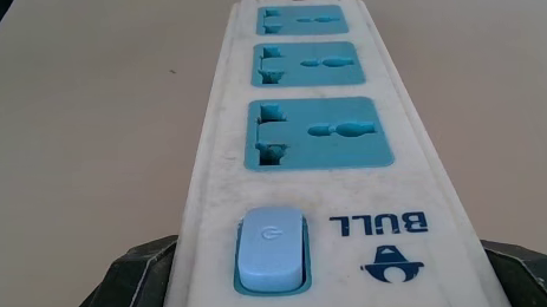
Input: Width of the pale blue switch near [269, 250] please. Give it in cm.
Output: 1.1
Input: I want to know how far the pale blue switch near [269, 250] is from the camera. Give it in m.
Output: 0.076
